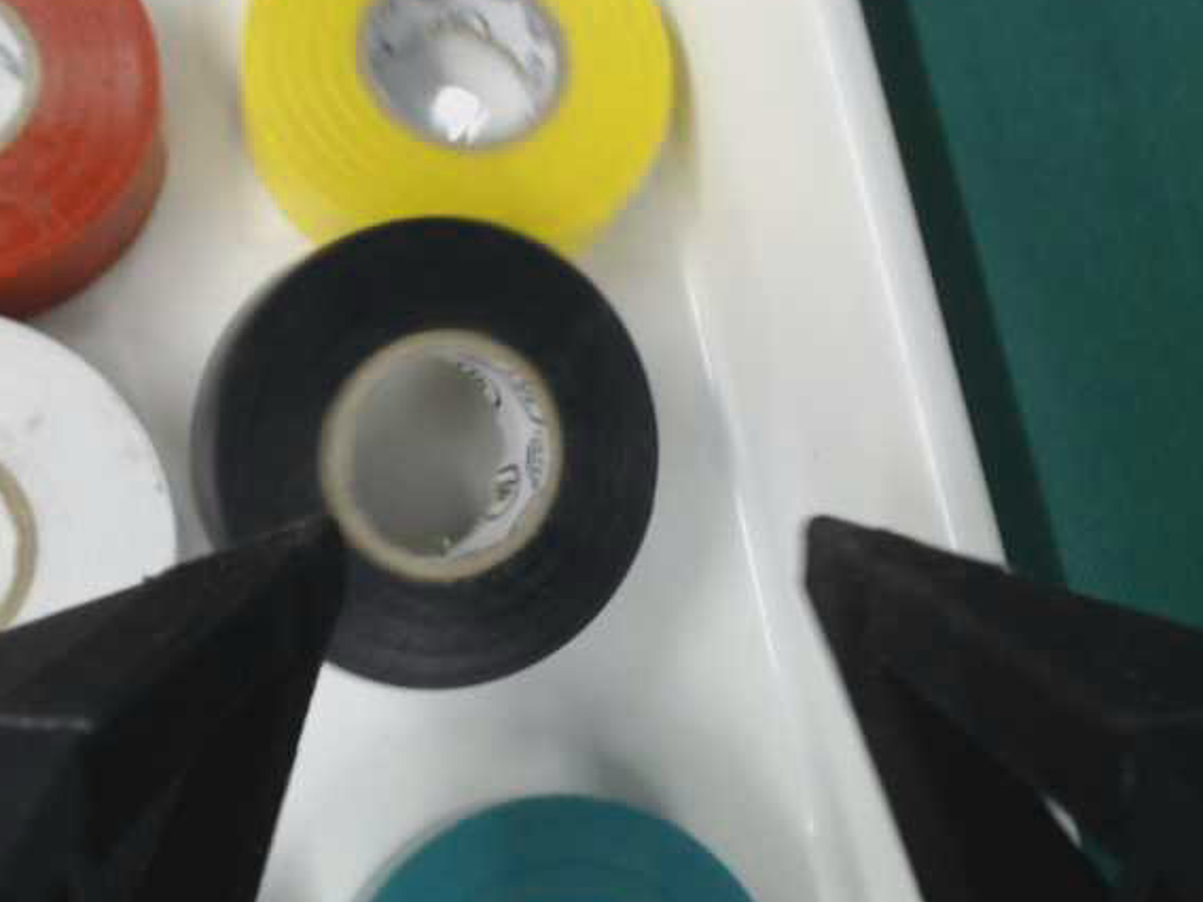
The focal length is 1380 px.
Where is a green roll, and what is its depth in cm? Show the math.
Pixel: (558, 884)
Edge pixels: (384, 871), (729, 871)
Size in the image = 729 - 384 = 345 px
Physical size: about 5.3 cm
Distance from the camera = focal length * physical size / size in the image = 1380 * 5.3 / 345 = 21.2 cm
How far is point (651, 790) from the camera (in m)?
0.23
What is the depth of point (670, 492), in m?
0.24
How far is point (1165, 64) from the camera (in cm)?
28.8
